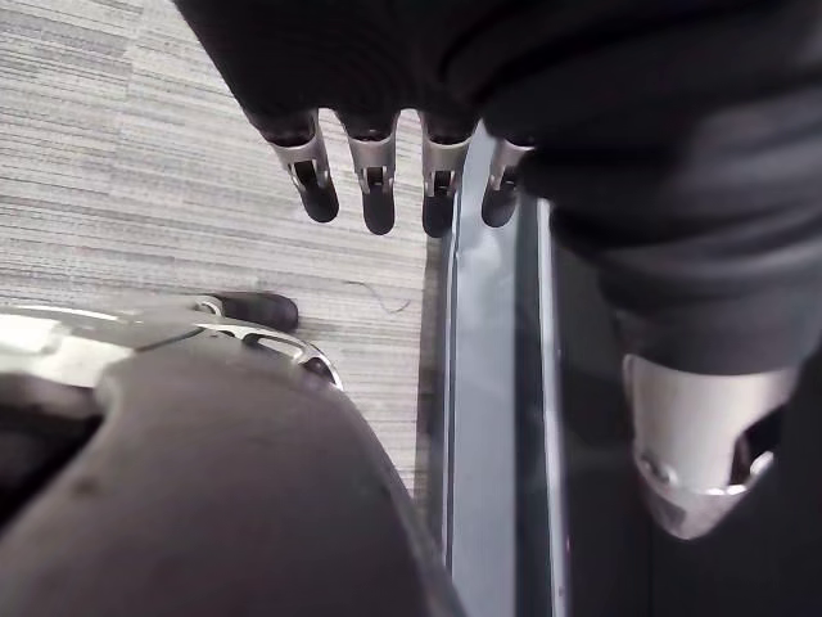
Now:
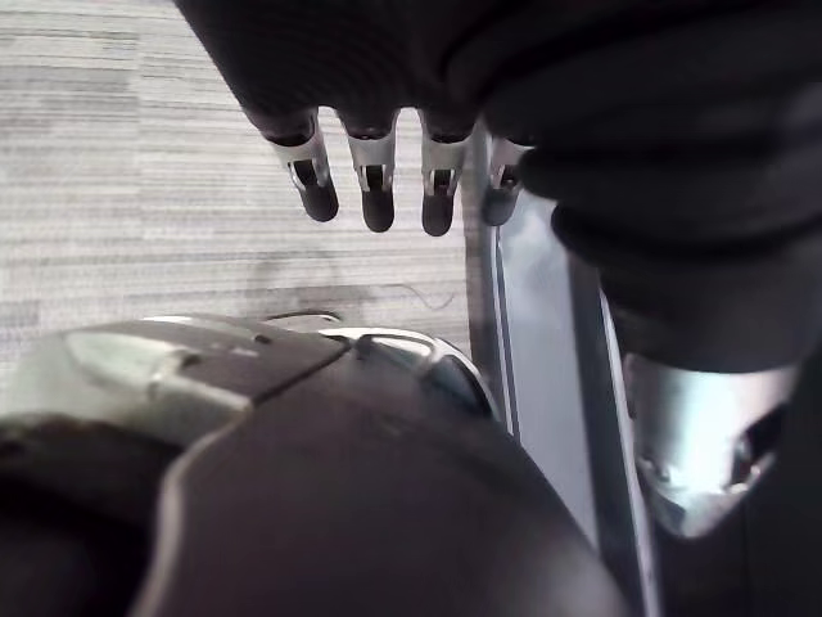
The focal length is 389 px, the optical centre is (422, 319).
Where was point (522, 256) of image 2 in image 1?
[476, 268]
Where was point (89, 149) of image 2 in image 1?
[71, 101]
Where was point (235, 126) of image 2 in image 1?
[224, 109]
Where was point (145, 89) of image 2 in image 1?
[140, 58]
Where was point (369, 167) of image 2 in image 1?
on the gripper
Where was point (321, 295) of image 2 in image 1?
[281, 280]
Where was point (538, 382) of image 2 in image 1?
[477, 385]
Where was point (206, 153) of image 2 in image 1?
[190, 127]
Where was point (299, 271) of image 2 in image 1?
[264, 254]
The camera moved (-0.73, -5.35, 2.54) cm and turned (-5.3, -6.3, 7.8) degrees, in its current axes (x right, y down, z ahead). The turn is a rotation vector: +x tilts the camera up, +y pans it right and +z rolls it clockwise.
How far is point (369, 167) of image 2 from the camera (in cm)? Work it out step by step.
In image 1: it moves with the camera, so can't triangulate
Depth by eye ≈ 14.1 cm
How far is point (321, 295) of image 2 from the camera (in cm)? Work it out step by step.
In image 1: (281, 280)
Lens distortion: small
Without the rotation = (281, 280) rotated by (5.3, 6.3, -7.8) degrees = (320, 262)
Disparity in y = 262 − 295 = -33 px
Pixels from centre = 262 − 319 = -57 px
Depth = (focal length × move down − pixels from centre × move ahead) / disparity = (389 × (-5.35) − (-57) × 2.54) / (-33) = (-2081.15 − (-144.78)) / (-33) = -1936.37 / (-33) = 58.7 cm
